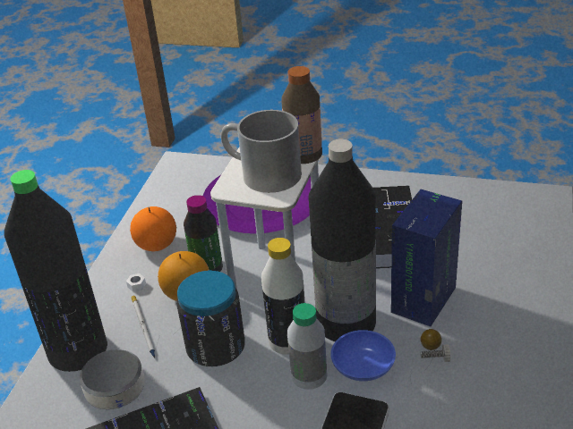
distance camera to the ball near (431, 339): 116.6 cm.
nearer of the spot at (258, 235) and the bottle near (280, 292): The bottle near (280, 292).
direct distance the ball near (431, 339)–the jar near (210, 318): 30.7 cm.
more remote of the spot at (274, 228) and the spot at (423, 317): The spot at (274, 228).
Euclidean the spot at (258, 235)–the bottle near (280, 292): 25.8 cm.
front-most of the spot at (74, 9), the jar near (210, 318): The jar near (210, 318).
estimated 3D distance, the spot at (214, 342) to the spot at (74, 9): 312.6 cm.
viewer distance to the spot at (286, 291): 112.3 cm.
